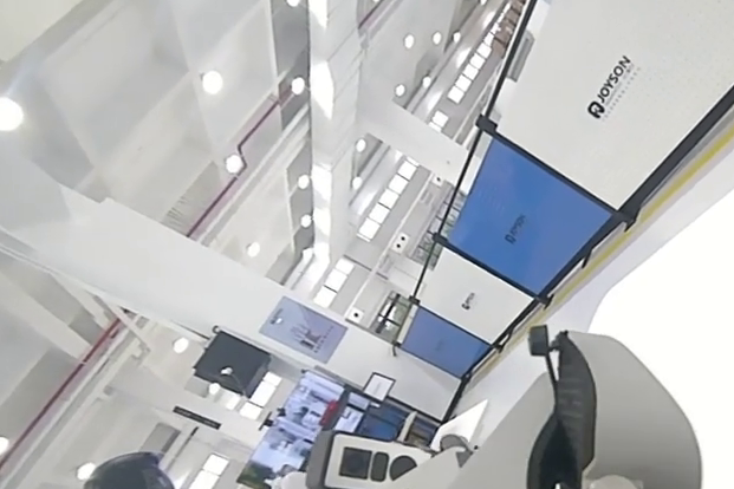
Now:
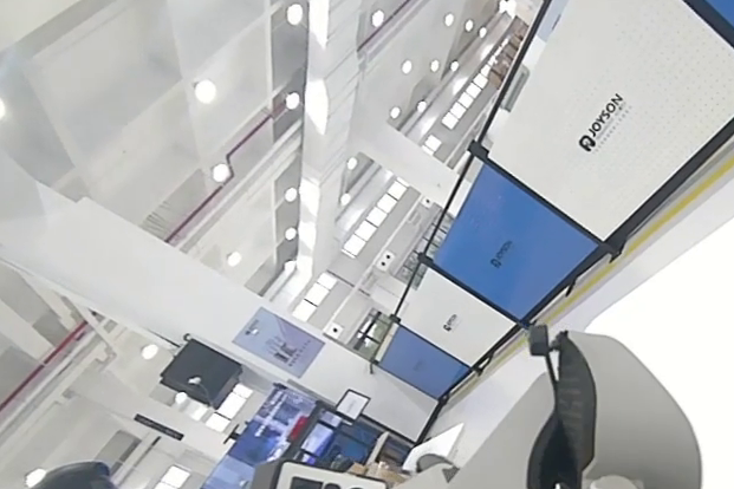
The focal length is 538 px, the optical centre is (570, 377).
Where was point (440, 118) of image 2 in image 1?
[445, 93]
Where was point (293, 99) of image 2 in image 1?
[298, 84]
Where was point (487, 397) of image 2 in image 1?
[508, 373]
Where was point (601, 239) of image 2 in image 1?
[614, 208]
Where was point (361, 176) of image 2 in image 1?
[370, 158]
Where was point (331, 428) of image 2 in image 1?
[360, 410]
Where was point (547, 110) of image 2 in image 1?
[554, 77]
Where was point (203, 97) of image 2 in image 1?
[211, 88]
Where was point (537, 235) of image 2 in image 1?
[550, 208]
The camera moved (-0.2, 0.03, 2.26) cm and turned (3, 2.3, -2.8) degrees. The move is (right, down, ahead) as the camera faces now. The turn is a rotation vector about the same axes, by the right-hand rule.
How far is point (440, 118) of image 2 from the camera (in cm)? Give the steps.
Same point in image 1: (445, 93)
Lens distortion: small
Corrected for the turn = (445, 93) rotated by (-3, -2.3, 2.8) degrees = (439, 119)
Parallax in x = 439 - 440 = -1 px, too small to triangulate
Depth: about 668.2 cm
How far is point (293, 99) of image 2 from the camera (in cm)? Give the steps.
Same point in image 1: (298, 84)
Lens distortion: small
Corrected for the turn = (298, 84) rotated by (-3, -2.3, 2.8) degrees = (292, 101)
Parallax in y = 101 - 99 = 2 px, too small to triangulate
Depth: about 628.8 cm
